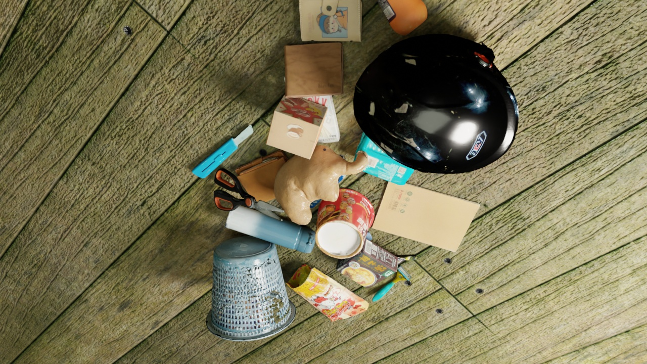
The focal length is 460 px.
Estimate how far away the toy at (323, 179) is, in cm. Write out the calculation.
Edge pixels: (287, 215), (363, 152)
Actual size across the line of sight ≈ 21.0 cm
Size in the image = √((363 - 287)² + (215 - 152)²) = 99 px
Depth = focal length × actual size / size in the image = 460 × 21.0 / 99 = 97.6 cm
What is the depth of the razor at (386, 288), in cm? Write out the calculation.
Edge pixels: (402, 267), (372, 301)
Actual size across the line of sight ≈ 11.6 cm
Size in the image = √((402 - 372)² + (301 - 267)²) = 45 px
Depth = focal length × actual size / size in the image = 460 × 11.6 / 45 = 118.6 cm
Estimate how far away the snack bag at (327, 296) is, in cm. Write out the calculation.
Edge pixels: (295, 271), (359, 313)
Actual size across the line of sight ≈ 20.3 cm
Size in the image = √((359 - 295)² + (313 - 271)²) = 77 px
Depth = focal length × actual size / size in the image = 460 × 20.3 / 77 = 121.3 cm
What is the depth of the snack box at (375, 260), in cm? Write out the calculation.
Edge pixels: (337, 270), (404, 259)
Actual size across the line of sight ≈ 16.6 cm
Size in the image = √((404 - 337)² + (270 - 259)²) = 68 px
Depth = focal length × actual size / size in the image = 460 × 16.6 / 68 = 112.3 cm
